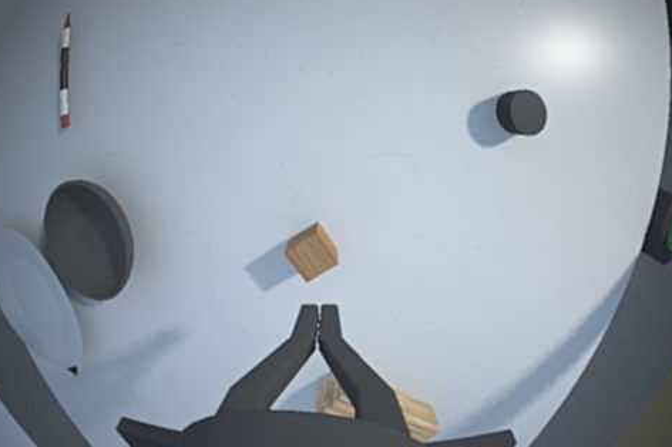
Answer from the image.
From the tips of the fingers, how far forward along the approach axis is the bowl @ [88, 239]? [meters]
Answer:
0.076 m
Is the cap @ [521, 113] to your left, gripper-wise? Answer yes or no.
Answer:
No
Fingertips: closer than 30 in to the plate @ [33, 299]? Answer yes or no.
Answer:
Yes
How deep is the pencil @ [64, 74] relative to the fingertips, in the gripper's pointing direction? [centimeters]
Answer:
7.8 cm
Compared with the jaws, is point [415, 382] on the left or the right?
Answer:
Right
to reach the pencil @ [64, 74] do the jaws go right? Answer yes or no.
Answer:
No
